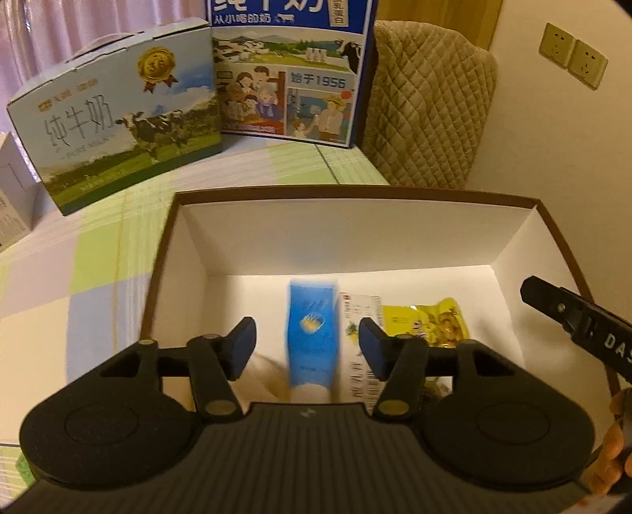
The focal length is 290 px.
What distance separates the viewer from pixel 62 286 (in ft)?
0.869

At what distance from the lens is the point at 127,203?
34.8 cm

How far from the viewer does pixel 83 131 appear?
0.864 feet

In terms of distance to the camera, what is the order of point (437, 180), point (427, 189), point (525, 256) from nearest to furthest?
point (427, 189) → point (525, 256) → point (437, 180)

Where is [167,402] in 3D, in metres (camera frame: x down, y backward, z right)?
(0.035, -0.057, -0.033)

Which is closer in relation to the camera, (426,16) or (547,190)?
(426,16)

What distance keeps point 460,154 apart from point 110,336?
829mm

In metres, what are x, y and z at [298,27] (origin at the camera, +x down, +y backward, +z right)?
(-0.284, -0.295, -0.013)

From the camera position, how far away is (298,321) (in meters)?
0.247

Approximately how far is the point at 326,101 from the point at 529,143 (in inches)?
21.50

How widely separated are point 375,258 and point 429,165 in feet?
1.667

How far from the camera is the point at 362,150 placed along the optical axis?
21.93 inches

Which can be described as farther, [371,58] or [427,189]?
[371,58]

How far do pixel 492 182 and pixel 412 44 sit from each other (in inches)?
18.10

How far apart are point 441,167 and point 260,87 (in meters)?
0.527

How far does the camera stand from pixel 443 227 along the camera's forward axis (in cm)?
25.4

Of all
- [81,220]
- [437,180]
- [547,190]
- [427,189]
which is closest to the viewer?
[427,189]

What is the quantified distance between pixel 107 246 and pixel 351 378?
31.6cm

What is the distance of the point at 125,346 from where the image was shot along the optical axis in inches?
9.42

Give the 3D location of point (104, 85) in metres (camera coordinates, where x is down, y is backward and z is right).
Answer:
(-0.192, -0.240, -0.236)

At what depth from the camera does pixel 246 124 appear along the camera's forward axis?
42.8 centimetres

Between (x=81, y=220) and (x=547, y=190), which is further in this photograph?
(x=547, y=190)

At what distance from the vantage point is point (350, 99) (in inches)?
14.55
